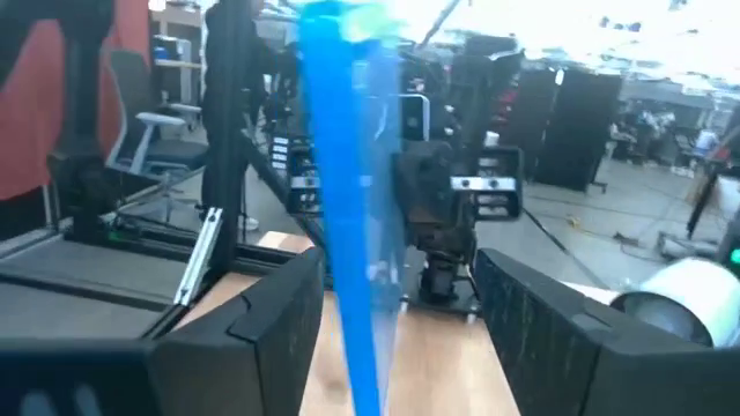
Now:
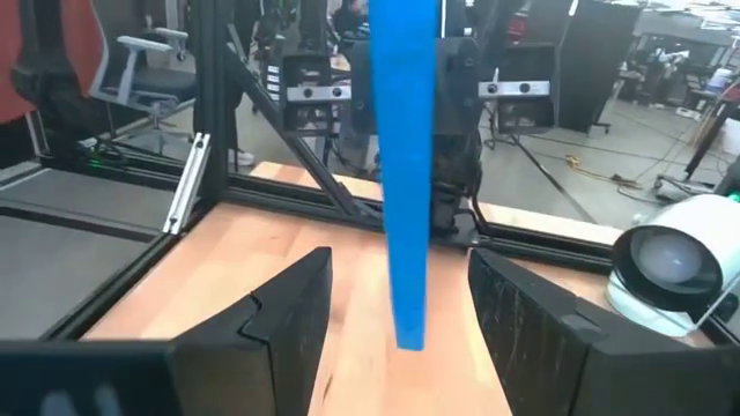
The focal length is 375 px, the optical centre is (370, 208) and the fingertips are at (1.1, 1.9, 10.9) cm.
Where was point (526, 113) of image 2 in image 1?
[498, 204]
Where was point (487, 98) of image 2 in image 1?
[462, 190]
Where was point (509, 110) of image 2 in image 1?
[482, 200]
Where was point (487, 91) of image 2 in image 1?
[461, 185]
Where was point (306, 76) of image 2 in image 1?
[309, 166]
